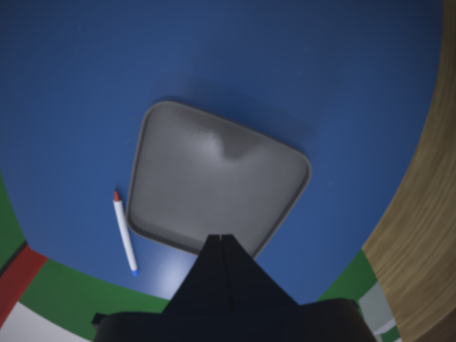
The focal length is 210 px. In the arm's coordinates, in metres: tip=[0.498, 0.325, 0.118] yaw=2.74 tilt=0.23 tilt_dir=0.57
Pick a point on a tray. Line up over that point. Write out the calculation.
Tray: pixel (210, 180)
Going straight down, the gripper lands at: (225, 176)
Gap right in the picture: about -0.012 m
Gap up in the picture: about -0.004 m
Picture right, in the arm's axes = (cos(yaw), sin(yaw)) = (cos(2.74), sin(2.74)) = (-0.920, 0.391)
Picture up, in the arm's axes = (-sin(yaw), cos(yaw)) = (-0.391, -0.920)
Move = gap right * picture right + gap up * picture up = -0.012 * (-0.920, 0.391) + (-0.004) * (-0.391, -0.920) = (0.013, -0.001) m
New position = tip + move = (0.498, 0.325) + (0.013, -0.001) = (0.511, 0.324) m
Length of the move = sqrt(0.013^2 + (-0.001)^2) = 0.013 m
Lined up to begin with (within 0.02 m)? 0.013 < 0.02, so yes
